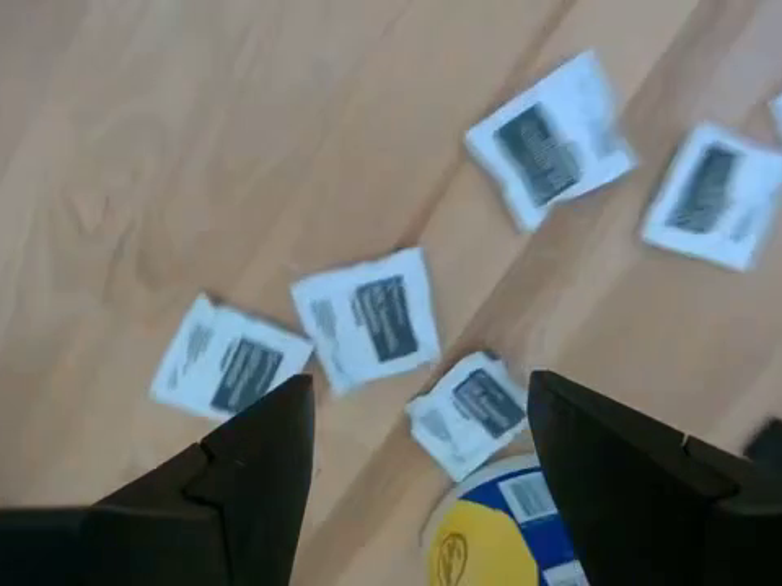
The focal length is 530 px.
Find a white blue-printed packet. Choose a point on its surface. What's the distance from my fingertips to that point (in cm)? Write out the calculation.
Where the fingertips would meet: pixel (418, 390), depth ≈ 11.0 cm
White blue-printed packet: pixel (714, 209), depth ≈ 22.2 cm
Forward = object depth − fingertip depth = 22.2 − 11.0 = 11.2 cm
Right of the fingertips ≈ 13.6 cm
Down from the fingertips ≈ -5.7 cm
Total distance = √(forward² + right² + down²) = √(11.2² + 13.6² + (-5.7)²) = 18.5 cm
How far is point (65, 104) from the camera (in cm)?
18.8
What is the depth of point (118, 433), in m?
0.228
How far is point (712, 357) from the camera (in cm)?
24.5
